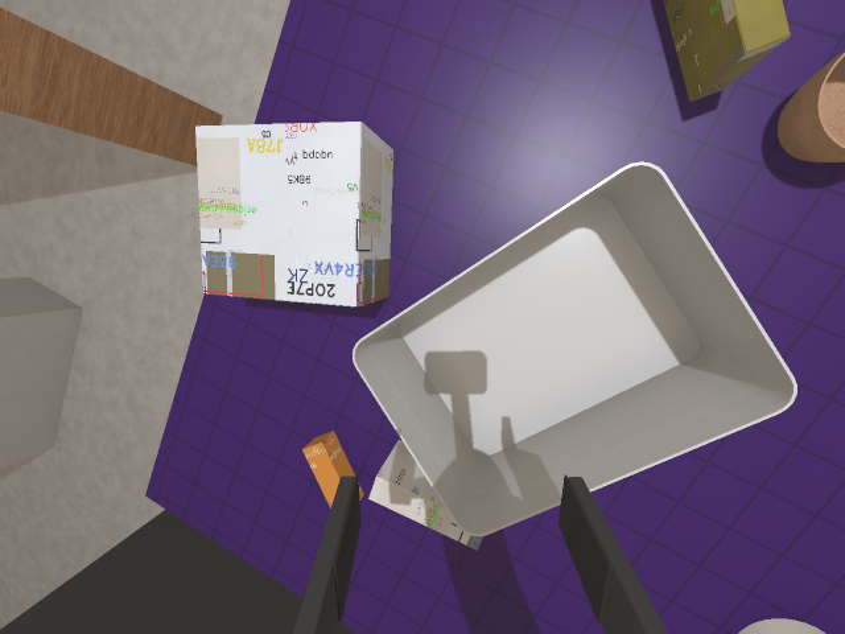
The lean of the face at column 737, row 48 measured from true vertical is 1 deg.
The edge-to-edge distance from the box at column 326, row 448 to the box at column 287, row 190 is 15.4 centimeters.
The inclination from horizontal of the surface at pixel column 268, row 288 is 0 deg.
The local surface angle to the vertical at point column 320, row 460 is 89 deg.
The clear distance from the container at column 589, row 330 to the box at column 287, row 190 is 2.4 centimeters.
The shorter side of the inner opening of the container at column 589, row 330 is 16.5 centimeters.
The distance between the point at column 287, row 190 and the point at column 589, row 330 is 28.7 centimeters.
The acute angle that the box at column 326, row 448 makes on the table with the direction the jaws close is 65 deg.
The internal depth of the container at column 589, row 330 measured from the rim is 11.4 centimeters.
